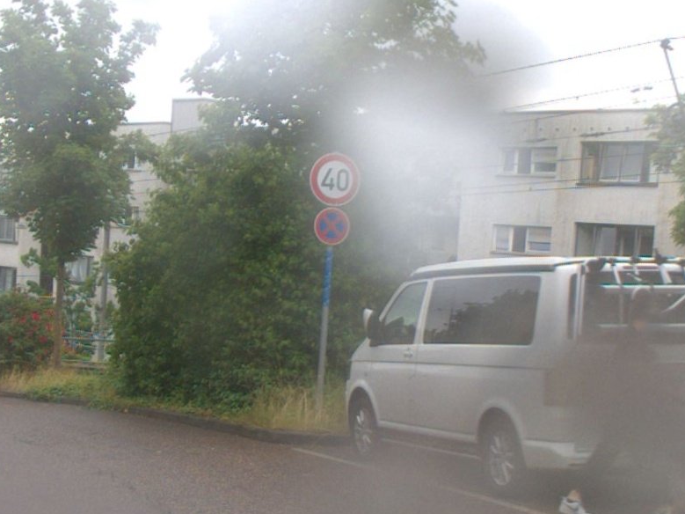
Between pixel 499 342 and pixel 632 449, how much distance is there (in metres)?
1.89

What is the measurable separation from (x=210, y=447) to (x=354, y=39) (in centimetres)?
598

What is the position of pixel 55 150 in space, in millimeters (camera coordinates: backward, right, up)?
(-25076, -5072, 1796)

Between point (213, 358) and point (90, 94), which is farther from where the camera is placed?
point (90, 94)

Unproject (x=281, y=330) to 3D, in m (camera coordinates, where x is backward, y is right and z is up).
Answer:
(-17.98, -0.77, -0.89)

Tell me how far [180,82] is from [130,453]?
4.45 metres

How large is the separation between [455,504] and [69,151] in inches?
575

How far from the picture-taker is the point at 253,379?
18.3 meters

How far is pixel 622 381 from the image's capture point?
1051 centimetres

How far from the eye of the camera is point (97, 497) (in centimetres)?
1225

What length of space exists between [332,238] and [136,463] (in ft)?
12.0

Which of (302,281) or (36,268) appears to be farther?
(36,268)

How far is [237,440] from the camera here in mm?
17179

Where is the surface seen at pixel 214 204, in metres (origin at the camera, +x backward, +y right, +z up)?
(-19.03, -1.71, 0.67)

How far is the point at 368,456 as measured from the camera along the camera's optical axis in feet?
48.4

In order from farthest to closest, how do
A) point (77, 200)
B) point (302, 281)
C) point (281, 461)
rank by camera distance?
point (77, 200)
point (302, 281)
point (281, 461)

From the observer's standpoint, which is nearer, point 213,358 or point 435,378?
point 435,378

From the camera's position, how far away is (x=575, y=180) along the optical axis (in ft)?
166

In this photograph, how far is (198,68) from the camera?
1763cm

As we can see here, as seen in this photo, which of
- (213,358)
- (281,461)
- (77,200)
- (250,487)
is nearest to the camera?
(250,487)

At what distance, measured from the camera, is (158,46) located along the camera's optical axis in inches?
993

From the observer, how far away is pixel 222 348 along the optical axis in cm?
1944

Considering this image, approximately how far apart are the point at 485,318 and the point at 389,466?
2.51 meters
